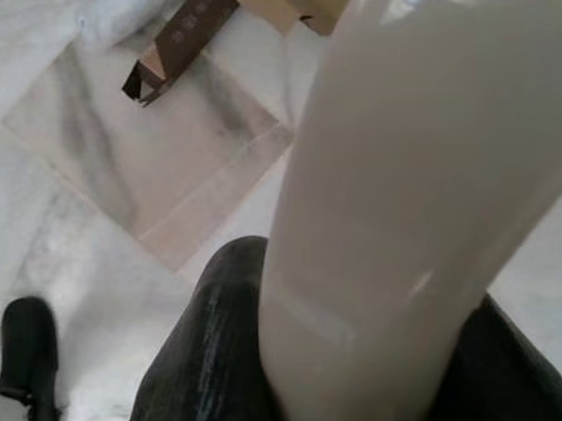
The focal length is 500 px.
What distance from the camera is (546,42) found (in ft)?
0.209

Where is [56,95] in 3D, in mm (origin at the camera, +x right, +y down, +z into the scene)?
(-313, -160, 679)

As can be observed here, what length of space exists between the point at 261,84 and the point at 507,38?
0.641 metres

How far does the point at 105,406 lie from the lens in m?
0.661

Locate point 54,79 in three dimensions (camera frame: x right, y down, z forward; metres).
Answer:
(-0.315, -0.183, 0.680)

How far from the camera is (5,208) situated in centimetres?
67.1

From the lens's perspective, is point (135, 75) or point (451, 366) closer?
point (451, 366)

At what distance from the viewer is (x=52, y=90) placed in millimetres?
680

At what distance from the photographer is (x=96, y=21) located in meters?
0.679

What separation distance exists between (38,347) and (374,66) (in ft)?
2.182

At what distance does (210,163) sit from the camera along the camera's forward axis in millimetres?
681

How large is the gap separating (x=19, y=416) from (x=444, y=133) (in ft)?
1.986

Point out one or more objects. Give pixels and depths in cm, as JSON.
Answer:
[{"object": "dark carton", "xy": [177, 41], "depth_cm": 65.3}]

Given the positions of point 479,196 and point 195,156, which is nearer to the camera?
point 479,196

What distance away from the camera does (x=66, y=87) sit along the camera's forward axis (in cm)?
68.0

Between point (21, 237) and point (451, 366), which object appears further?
point (21, 237)

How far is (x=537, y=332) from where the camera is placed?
0.684 m

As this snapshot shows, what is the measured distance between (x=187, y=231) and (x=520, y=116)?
2.076ft
